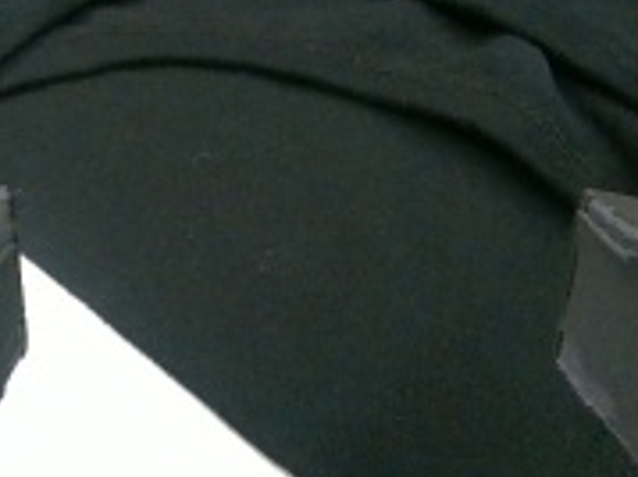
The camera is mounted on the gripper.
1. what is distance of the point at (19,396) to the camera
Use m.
0.152 m
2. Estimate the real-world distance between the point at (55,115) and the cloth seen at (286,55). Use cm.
6.5 cm
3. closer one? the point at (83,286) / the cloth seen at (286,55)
The point at (83,286)
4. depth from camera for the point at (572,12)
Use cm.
20.8 cm
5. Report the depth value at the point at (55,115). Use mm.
204 mm
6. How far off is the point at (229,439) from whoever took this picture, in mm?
145 mm
